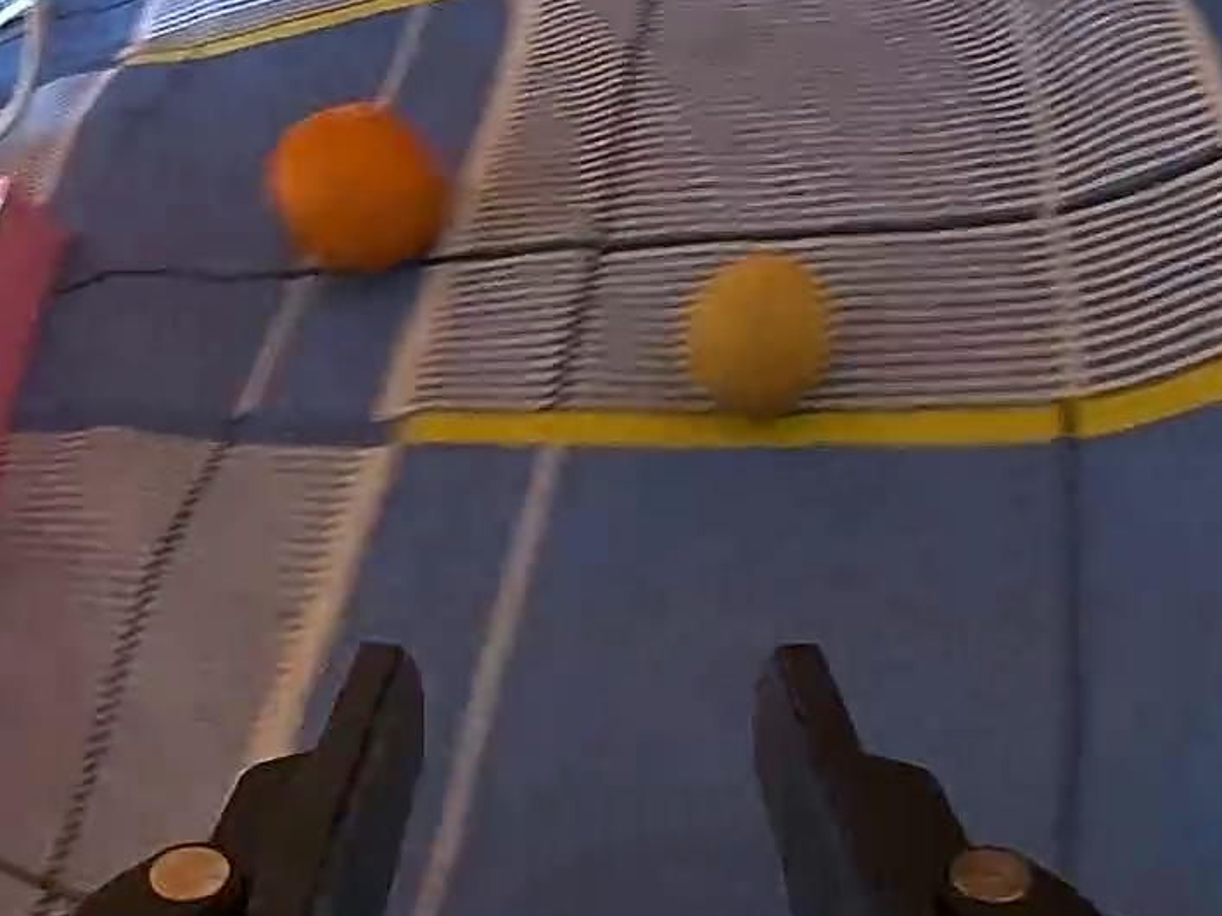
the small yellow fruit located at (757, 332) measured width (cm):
2.7
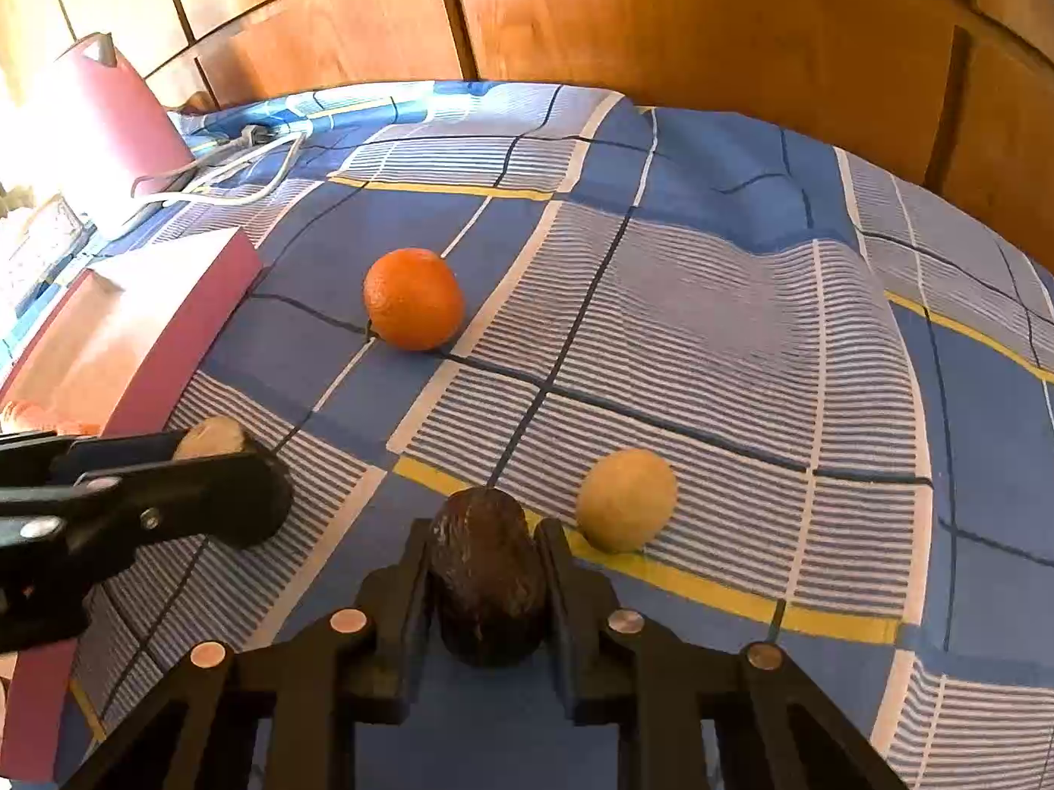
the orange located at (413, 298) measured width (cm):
3.5
